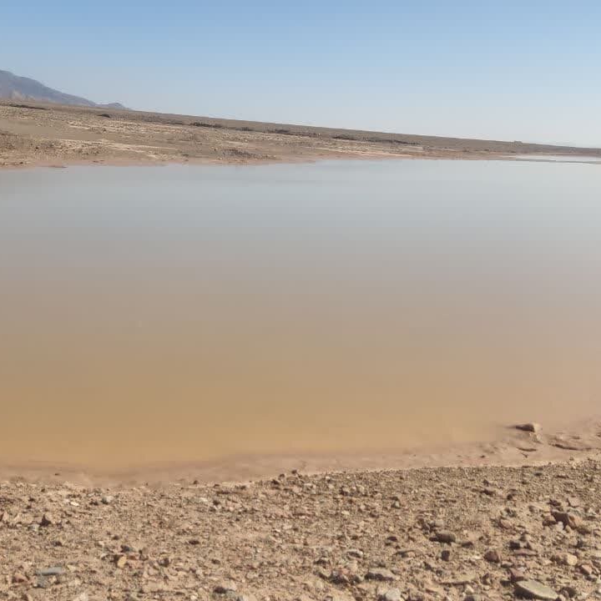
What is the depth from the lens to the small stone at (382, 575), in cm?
346.3
